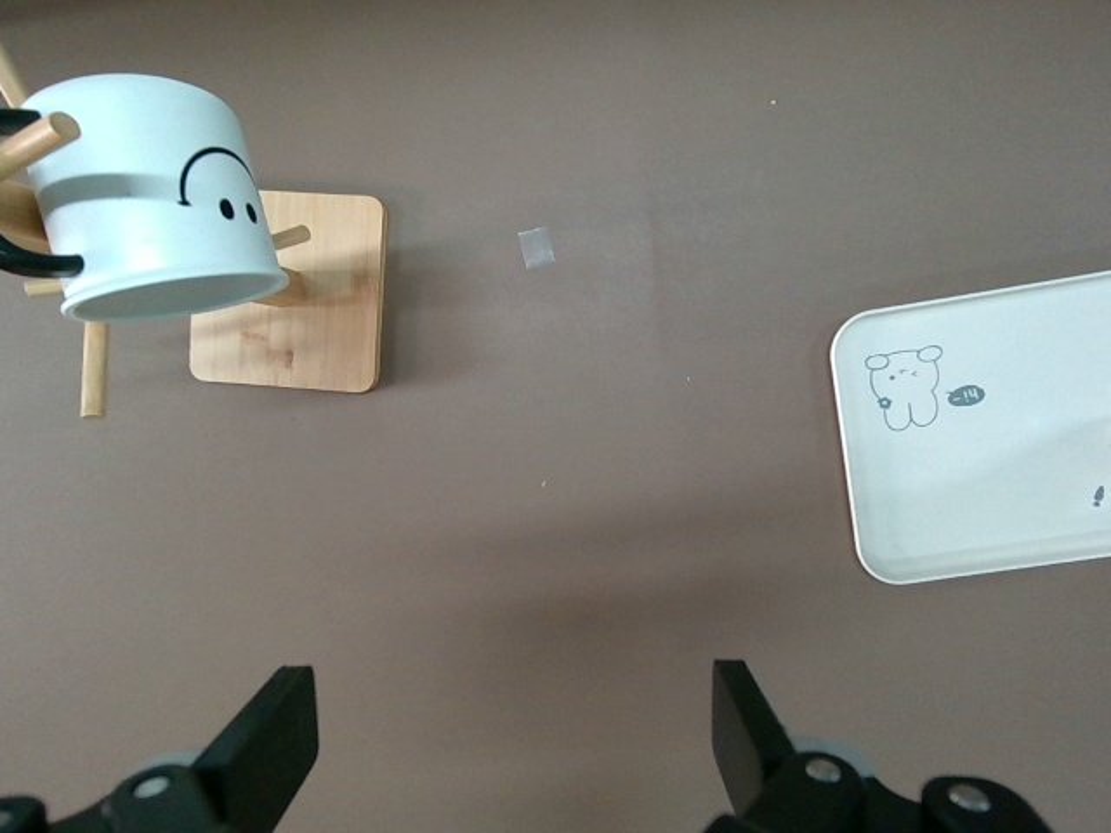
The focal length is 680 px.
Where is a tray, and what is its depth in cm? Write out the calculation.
Position in the image: (974, 398)
Edges: (967, 295), (1004, 567)
Size in the image = sqrt((1004 - 967)**2 + (567 - 295)**2) = 275 px
Physical size ~ 21.8 cm
Distance = focal length * physical size / size in the image = 680 * 21.8 / 275 = 53.9 cm
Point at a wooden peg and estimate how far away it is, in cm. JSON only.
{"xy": [94, 363], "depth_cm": 32.6}
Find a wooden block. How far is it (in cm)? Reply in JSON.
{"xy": [315, 346], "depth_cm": 55.8}
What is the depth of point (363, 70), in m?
0.55
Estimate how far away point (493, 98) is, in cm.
54.1
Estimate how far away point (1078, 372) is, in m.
0.52
